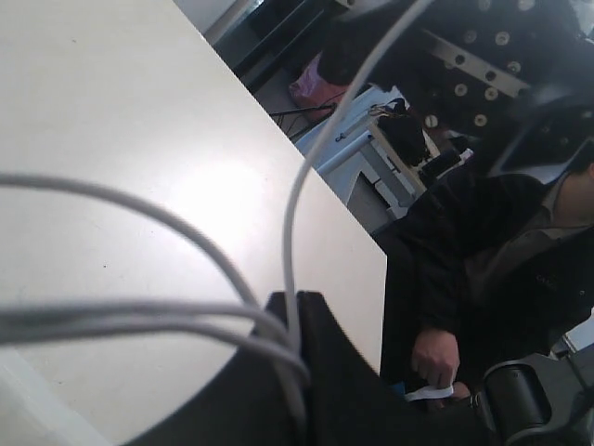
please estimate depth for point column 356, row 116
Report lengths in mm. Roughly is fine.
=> 2306
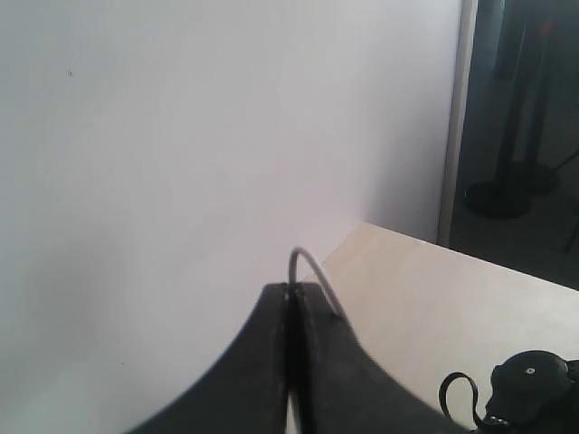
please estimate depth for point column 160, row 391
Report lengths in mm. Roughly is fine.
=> 651
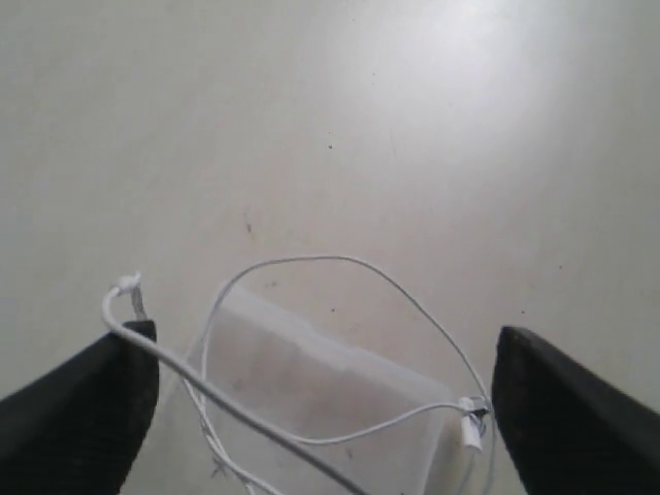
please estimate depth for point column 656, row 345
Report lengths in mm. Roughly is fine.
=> 271
